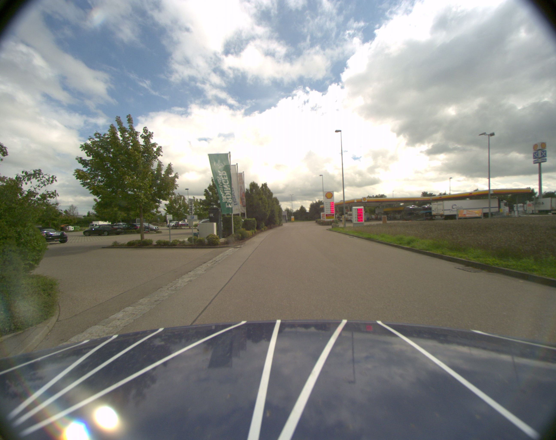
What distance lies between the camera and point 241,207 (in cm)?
2050

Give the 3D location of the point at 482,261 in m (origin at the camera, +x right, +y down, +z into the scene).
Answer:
(6.33, 1.23, 6.07)

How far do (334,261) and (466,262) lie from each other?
4039 mm

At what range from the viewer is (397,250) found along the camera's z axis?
368 inches

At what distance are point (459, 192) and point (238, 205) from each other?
52.4 m

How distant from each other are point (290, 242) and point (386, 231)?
6.92 metres

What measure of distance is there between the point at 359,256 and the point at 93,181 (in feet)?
49.5

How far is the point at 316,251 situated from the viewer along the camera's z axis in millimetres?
9502

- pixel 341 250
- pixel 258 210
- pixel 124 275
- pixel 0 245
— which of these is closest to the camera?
pixel 0 245

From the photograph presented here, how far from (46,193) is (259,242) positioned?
11135 mm

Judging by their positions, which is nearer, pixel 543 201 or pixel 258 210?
pixel 258 210

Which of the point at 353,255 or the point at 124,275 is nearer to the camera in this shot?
the point at 124,275

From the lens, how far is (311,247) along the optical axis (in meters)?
10.9

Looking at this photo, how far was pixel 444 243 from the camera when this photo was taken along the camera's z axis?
7.94m

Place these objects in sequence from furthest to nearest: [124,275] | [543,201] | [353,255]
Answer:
[543,201]
[353,255]
[124,275]

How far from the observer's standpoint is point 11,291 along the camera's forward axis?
252 cm

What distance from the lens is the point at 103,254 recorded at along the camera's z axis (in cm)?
1054

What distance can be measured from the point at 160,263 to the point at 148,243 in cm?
505

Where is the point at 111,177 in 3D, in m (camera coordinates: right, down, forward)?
(-10.41, -2.75, 12.11)

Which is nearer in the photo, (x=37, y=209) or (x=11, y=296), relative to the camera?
(x=11, y=296)

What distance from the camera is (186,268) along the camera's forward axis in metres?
7.08

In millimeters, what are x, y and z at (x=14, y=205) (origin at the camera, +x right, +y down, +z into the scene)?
(-4395, -285, 3244)

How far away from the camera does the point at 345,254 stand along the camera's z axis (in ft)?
28.9
